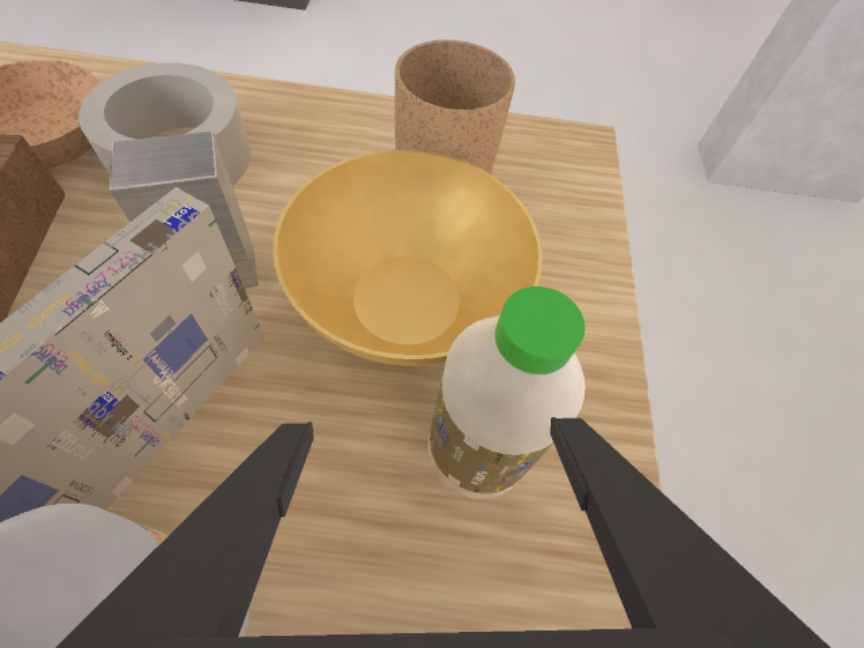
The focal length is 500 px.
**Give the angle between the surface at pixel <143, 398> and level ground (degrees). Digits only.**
90

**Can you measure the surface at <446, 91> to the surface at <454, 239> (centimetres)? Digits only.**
12

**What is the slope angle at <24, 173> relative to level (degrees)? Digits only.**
90

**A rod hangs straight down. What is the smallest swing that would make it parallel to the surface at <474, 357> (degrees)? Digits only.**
31

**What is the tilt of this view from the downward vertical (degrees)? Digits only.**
31

